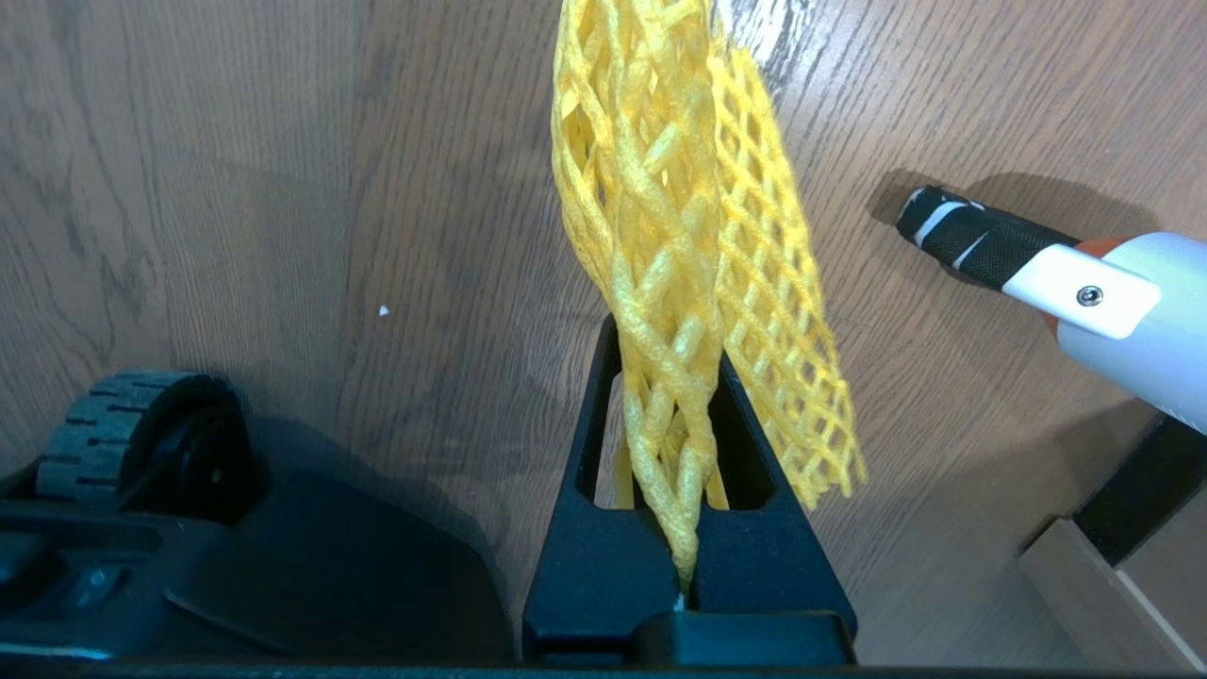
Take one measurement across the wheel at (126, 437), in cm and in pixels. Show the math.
Real span ≈ 13.6 cm
Opposite edges: (58, 429), (250, 452)
Span in the image = √((250 − 58)² + (452 − 429)²) = 193 px
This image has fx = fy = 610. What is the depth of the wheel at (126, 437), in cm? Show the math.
Distance from the camera = focal length × real span ÷ span in the image = 610 × 13.6 ÷ 193 = 43.0 cm
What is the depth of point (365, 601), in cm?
41.5
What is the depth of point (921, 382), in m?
0.46
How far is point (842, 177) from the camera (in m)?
0.39
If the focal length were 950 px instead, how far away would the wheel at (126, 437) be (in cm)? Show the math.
Distance from the camera = focal length × real span ÷ span in the image = 950 × 13.6 ÷ 193 = 66.9 cm
